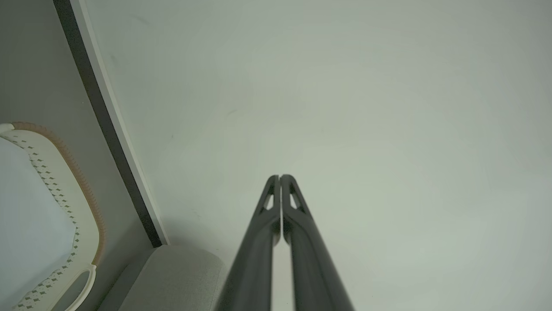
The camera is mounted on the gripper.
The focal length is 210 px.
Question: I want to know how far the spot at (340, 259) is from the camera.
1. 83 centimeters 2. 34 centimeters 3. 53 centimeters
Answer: 1.

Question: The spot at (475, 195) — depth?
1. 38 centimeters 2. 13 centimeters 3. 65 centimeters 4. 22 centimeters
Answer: 3.

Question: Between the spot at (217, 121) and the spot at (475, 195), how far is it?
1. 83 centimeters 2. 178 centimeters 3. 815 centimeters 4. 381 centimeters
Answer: 1.

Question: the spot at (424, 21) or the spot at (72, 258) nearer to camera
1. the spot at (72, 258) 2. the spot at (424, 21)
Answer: 1.

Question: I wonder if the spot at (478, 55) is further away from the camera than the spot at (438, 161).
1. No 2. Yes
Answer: 1.

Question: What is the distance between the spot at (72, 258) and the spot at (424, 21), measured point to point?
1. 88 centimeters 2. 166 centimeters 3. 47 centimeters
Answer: 1.

